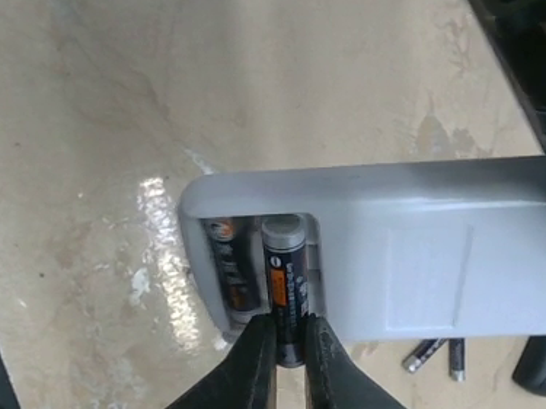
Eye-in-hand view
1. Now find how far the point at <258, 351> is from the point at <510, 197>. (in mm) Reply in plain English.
~62 mm
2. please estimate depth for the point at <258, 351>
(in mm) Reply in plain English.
It's roughly 110 mm from the lens.
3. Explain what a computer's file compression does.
File compression encodes data more efficiently so that it takes up less storage space.
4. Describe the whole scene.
A pale plastic device lies on a shiny beige surface with its battery compartment open. One battery is already inside, and dark gripper fingers hold another at the opening. Two more batteries lie on the surface at the lower right, and there are dark objects near the edges of the view.
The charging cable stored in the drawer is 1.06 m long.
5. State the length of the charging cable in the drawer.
The charging cable in the drawer is 1.06 m long.
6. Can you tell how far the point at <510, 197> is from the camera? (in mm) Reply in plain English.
121 mm or so.
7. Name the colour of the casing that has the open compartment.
The casing is a light grey or white.
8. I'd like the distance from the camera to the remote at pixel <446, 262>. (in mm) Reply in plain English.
Depth: 132 mm.
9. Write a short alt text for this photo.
A dark gripper holds a battery at the open compartment of a pale plastic device on a beige surface.
